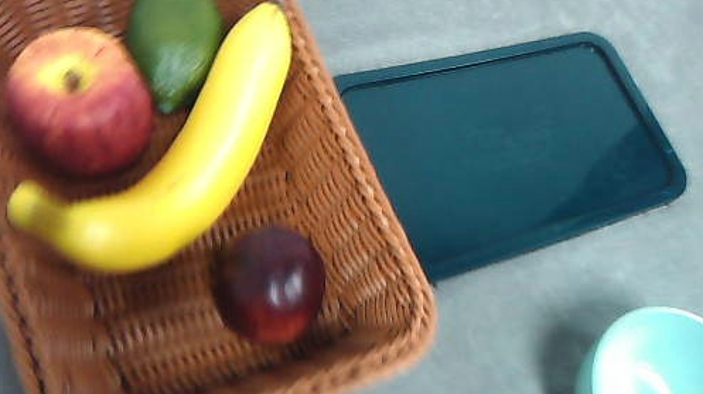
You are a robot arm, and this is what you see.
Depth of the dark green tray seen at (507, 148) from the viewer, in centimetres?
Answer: 47.7 cm
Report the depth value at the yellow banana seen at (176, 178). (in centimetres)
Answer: 34.1 cm
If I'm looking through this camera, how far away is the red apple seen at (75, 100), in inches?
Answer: 12.4 in
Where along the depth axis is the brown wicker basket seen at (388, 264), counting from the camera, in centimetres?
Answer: 35.9 cm
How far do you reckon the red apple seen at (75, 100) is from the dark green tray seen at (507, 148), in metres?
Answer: 0.288 m
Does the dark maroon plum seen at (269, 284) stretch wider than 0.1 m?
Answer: no
